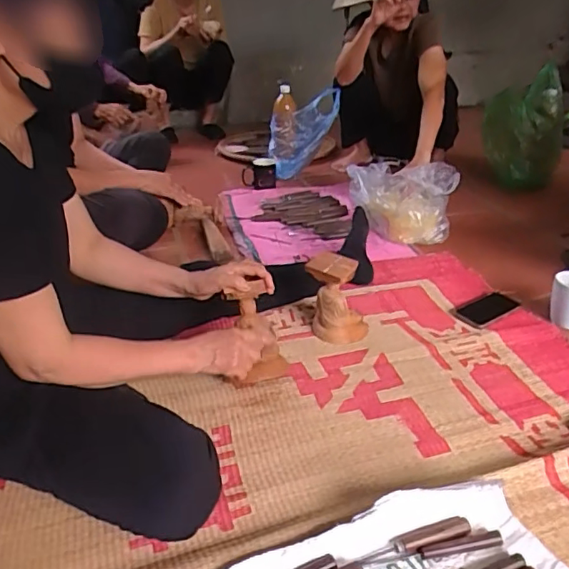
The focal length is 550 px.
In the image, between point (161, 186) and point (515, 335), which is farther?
point (161, 186)

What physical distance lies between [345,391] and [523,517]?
0.34 meters

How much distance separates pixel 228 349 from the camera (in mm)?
861

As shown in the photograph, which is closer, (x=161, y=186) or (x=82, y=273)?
(x=82, y=273)

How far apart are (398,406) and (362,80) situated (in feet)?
4.43

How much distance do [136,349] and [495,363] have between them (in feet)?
2.24

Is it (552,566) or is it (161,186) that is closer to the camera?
(552,566)

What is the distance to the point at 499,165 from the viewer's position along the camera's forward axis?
186.0 centimetres

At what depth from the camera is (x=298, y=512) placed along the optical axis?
2.496 feet

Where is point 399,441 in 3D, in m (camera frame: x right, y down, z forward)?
(0.185, 0.251, 0.874)

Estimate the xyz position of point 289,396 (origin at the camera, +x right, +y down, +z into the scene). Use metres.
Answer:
(0.010, 0.199, 0.971)

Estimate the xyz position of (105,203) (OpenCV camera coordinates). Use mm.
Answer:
(-403, -183, 1229)

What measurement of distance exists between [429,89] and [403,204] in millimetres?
473

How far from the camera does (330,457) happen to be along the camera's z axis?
2.781 ft

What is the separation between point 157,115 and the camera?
209.6 cm

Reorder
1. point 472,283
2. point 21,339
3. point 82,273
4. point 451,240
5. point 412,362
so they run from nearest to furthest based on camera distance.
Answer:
point 21,339, point 82,273, point 412,362, point 472,283, point 451,240

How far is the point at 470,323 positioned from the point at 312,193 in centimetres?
86.5

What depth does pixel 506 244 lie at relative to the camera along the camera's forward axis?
1619 millimetres

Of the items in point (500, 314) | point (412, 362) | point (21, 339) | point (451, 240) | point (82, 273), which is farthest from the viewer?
point (451, 240)

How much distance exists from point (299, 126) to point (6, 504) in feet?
4.87

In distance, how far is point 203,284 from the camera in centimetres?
93.2

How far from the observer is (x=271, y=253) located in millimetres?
1471

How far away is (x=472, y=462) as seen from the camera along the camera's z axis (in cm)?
84.1
